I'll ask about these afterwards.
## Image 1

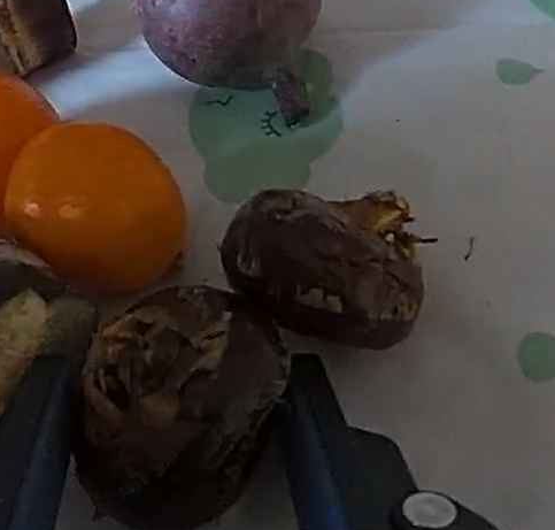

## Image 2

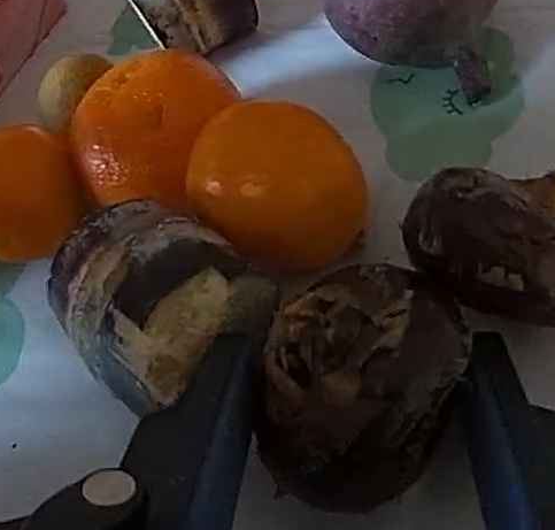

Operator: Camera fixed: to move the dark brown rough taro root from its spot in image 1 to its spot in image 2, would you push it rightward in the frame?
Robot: yes
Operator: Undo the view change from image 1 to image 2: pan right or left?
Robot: right
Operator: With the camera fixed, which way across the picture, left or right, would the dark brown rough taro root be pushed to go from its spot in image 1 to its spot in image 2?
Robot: right
